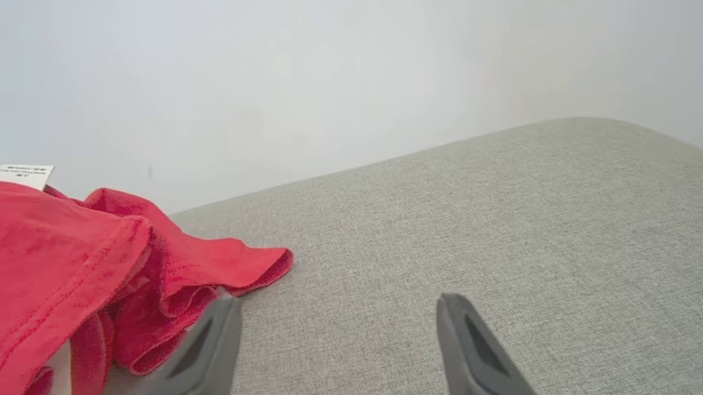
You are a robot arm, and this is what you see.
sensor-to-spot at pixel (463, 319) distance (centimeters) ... 9.6
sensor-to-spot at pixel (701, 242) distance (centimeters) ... 25.4
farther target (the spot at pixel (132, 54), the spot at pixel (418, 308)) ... spot at pixel (132, 54)
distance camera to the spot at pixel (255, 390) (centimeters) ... 21.3
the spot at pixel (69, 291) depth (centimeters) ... 19.4
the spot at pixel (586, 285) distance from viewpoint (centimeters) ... 23.9
